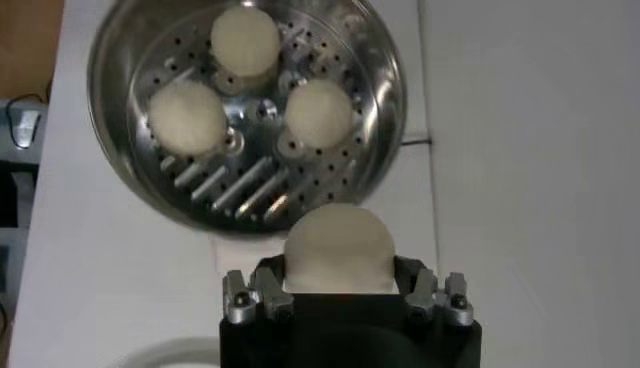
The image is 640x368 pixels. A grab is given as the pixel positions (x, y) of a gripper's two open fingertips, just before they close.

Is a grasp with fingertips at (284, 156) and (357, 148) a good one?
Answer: No

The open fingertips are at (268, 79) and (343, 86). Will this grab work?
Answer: No

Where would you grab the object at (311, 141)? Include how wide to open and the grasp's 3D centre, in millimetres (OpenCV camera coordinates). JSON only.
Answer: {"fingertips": [[281, 100], [354, 132]], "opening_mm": 90, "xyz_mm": [-6, -77, 370]}

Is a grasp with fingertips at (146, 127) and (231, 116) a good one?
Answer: Yes

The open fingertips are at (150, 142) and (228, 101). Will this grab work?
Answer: Yes

